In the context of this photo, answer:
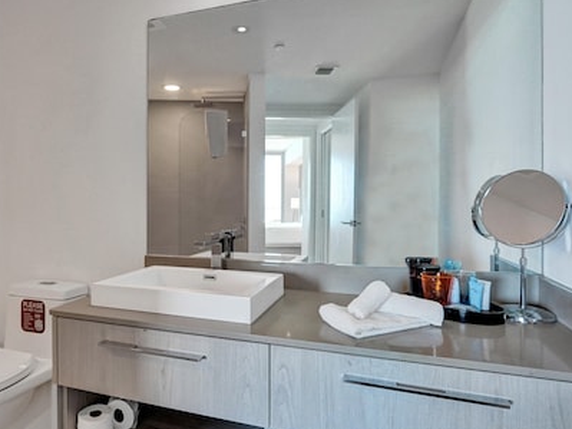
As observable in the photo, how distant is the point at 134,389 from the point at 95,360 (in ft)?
0.54

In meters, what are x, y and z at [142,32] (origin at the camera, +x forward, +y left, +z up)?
(1.91, 0.69, 0.87)

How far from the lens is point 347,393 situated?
1.15 metres

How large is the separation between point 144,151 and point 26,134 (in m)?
0.78

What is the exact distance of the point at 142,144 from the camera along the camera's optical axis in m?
1.95

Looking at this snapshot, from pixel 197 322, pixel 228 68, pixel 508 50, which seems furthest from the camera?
pixel 228 68

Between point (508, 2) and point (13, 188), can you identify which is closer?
point (508, 2)

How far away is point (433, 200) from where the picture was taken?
165 centimetres

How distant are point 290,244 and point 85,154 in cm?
114

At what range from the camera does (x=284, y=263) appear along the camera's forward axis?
1.80m

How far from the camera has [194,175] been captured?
1.94 m

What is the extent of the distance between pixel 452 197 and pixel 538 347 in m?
0.60

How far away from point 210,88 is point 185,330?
111 centimetres

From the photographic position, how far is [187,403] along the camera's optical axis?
1.29 m

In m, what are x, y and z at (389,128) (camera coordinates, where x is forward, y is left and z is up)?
(1.70, -0.39, 0.34)

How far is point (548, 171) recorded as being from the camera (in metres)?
1.46

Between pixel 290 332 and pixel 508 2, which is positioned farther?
pixel 508 2

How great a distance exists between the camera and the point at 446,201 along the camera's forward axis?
164 centimetres

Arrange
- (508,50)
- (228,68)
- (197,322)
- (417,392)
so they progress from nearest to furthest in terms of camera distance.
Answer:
(417,392)
(197,322)
(508,50)
(228,68)

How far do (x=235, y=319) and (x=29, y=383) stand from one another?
1062 millimetres

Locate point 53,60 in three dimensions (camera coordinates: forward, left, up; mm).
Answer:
(2067, 1230, 812)

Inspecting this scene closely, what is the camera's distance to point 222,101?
186 cm

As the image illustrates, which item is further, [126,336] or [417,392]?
[126,336]
